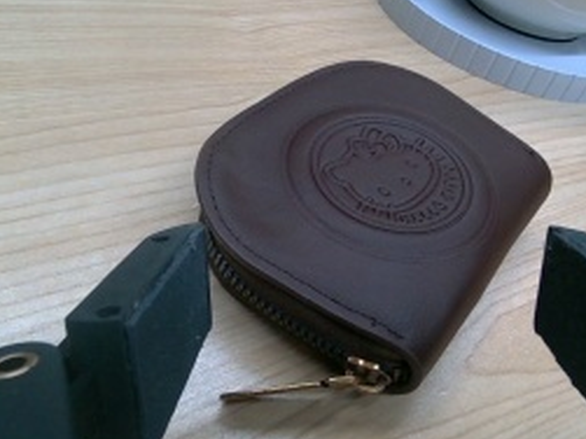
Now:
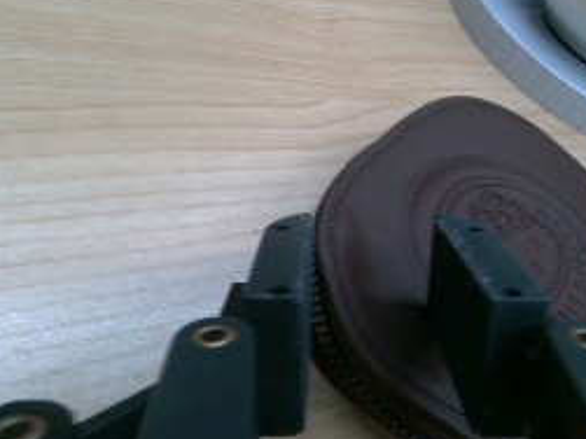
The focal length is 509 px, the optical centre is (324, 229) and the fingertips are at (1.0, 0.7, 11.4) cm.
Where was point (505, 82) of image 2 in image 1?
[431, 57]
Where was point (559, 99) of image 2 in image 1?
[481, 62]
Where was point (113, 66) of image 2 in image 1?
[64, 95]
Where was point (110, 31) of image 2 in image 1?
[60, 68]
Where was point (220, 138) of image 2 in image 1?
[162, 139]
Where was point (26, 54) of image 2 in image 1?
out of view
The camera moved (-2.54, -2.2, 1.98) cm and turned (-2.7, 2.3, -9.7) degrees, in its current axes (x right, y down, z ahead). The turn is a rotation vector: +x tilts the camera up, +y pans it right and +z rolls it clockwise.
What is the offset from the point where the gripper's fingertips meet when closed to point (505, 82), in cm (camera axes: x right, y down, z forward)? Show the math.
In image 1: (431, 57)
Lens distortion: small
With the camera's turn undone = (431, 57) rotated by (2.7, -2.3, 9.7) degrees = (441, 51)
Disparity in x = 441 - 505 = -64 px
Pixels from centre = 441 - 324 = 117 px
Depth = (focal length * move right - pixels from centre * move ahead) / disparity = (509 * (-2.54) - 117 * 1.98) / (-64) = (-1292.86 - 231.66) / (-64) = -1524.52 / (-64) = 23.8 cm
Right of the camera = (x - centre x) * depth / focal length = (505 - 324) * 23.8 / 509 = 8.5 cm
Down from the camera = (y - centre y) * depth / focal length = (82 - 229) * 23.8 / 509 = -6.9 cm
From the fingertips = (right, down, depth) - fingertips = (8.5, -6.9, 23.8) - (1.0, 0.7, 11.4) = (7.5, -7.6, 12.4) cm
Between the fingers? no
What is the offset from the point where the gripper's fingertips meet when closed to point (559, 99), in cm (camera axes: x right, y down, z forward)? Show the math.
In image 1: (481, 62)
Lens distortion: small
With the camera's turn undone = (481, 62) rotated by (2.7, -2.3, 9.7) degrees = (489, 65)
Disparity in x = 489 - 559 = -70 px
Pixels from centre = 489 - 324 = 165 px
Depth = (focal length * move right - pixels from centre * move ahead) / disparity = (509 * (-2.54) - 165 * 1.98) / (-70) = (-1292.86 - 326.7) / (-70) = -1619.56 / (-70) = 23.1 cm
Right of the camera = (x - centre x) * depth / focal length = (559 - 324) * 23.1 / 509 = 10.7 cm
Down from the camera = (y - centre y) * depth / focal length = (99 - 229) * 23.1 / 509 = -5.9 cm
From the fingertips = (right, down, depth) - fingertips = (10.7, -5.9, 23.1) - (1.0, 0.7, 11.4) = (9.7, -6.6, 11.7) cm
Between the fingers? no
